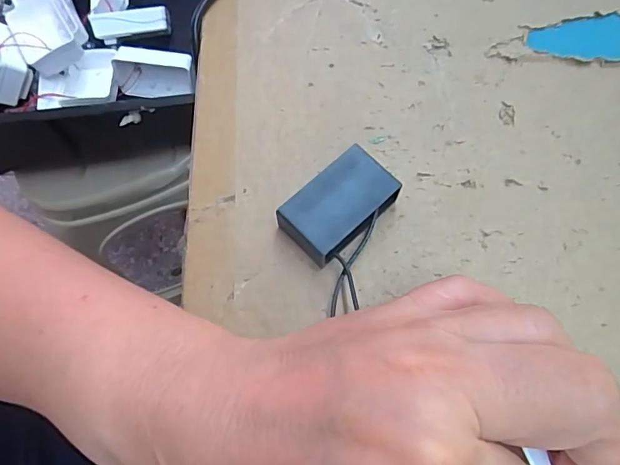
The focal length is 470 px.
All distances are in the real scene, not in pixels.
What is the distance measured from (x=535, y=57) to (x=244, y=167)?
0.163m

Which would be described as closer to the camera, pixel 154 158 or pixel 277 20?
pixel 277 20

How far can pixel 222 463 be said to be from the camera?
0.378ft

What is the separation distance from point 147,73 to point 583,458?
55.9 centimetres

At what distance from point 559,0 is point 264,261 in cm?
21.9

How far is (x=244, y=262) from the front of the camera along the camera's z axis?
0.205m

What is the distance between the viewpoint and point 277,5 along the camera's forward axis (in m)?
0.260

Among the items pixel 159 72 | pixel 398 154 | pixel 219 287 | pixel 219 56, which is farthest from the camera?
pixel 159 72

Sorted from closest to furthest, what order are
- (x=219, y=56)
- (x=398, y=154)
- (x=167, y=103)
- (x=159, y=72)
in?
(x=398, y=154) < (x=219, y=56) < (x=167, y=103) < (x=159, y=72)

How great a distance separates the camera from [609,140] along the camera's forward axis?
0.739 ft

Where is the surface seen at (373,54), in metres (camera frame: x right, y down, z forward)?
(0.034, -0.094, 0.247)

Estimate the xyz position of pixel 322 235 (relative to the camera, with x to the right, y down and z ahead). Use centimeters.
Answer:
(0.5, 0.1, 19.1)

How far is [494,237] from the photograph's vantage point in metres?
0.208

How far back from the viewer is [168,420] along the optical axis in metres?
0.126

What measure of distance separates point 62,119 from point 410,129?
37.3cm

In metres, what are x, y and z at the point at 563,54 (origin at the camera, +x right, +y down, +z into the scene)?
(0.133, -0.093, 0.245)

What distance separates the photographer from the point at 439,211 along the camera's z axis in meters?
0.213

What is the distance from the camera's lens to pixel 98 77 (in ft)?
1.911

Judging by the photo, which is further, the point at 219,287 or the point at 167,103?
the point at 167,103

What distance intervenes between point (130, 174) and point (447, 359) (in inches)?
21.77

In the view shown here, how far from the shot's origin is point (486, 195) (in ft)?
0.710

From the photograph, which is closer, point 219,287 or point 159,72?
point 219,287

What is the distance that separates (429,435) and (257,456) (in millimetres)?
42
